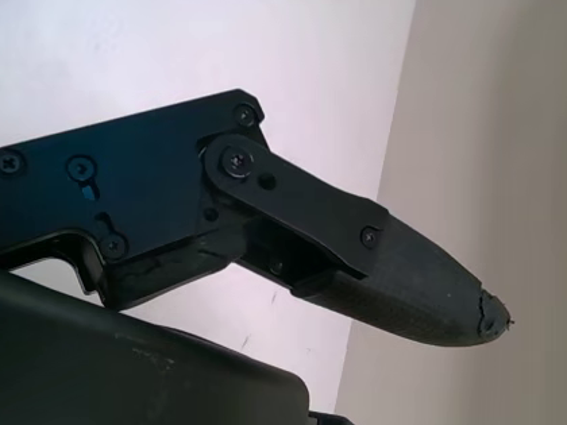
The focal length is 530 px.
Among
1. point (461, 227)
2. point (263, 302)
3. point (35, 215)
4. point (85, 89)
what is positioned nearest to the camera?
point (35, 215)

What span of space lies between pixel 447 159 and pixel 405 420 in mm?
282

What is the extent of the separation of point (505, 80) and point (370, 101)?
0.563 feet

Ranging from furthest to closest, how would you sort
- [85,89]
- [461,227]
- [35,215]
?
1. [461,227]
2. [85,89]
3. [35,215]

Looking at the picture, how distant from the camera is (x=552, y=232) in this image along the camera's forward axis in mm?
524

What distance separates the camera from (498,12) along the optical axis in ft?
2.172

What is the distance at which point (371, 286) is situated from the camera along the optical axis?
0.094 metres

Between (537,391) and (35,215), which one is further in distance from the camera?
(537,391)

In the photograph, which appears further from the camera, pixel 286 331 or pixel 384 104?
pixel 384 104

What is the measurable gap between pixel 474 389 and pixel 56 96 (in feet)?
1.406

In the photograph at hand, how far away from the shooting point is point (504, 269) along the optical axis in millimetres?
524

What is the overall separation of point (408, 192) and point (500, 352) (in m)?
0.194

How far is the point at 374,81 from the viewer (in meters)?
0.579

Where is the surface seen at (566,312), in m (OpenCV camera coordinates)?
(0.262, 0.093, 0.489)

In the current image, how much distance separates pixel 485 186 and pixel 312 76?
0.792 ft

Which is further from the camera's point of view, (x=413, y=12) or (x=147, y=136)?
(x=413, y=12)

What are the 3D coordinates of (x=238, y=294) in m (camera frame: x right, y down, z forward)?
(-0.031, 0.056, 0.356)

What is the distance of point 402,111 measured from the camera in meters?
0.637

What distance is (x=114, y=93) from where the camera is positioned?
25.6 cm

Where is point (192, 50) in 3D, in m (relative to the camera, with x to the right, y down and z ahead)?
(-0.052, -0.092, 0.307)

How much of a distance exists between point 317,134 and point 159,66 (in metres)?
0.198

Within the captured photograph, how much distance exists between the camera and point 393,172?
0.607 metres

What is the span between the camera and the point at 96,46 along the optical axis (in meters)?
0.246
